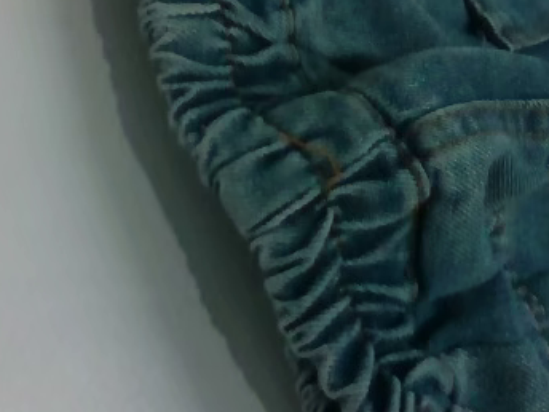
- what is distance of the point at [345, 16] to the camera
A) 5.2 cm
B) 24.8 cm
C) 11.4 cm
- B
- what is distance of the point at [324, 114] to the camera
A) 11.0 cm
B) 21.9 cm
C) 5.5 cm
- B
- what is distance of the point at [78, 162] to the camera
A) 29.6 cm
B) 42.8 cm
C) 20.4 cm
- C
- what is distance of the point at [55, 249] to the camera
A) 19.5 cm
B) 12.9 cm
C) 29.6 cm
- A
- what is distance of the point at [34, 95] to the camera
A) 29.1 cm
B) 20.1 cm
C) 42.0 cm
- B
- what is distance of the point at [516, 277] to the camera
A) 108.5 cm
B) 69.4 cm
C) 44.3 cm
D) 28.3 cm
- D
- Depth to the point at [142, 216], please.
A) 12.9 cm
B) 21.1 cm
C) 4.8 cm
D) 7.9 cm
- B
